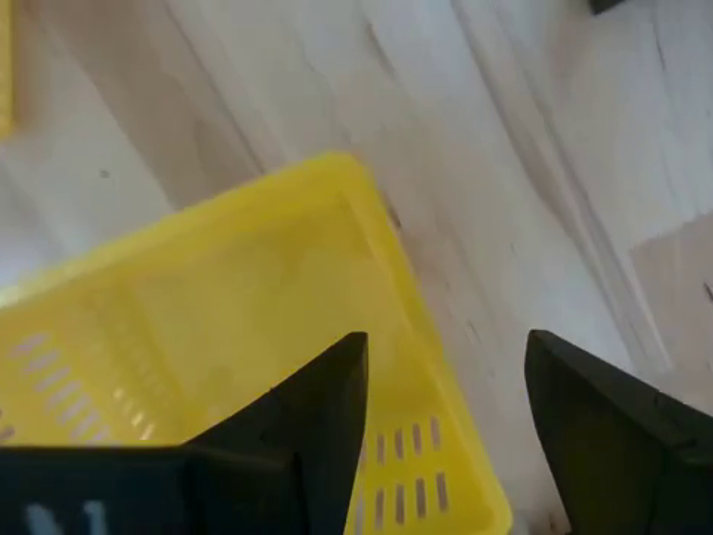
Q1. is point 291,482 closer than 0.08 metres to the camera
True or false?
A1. True.

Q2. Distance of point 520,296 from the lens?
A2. Approx. 0.17 metres.

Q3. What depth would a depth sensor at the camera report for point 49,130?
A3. Approx. 0.18 metres.

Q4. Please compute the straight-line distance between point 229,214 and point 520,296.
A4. Approx. 0.11 metres.

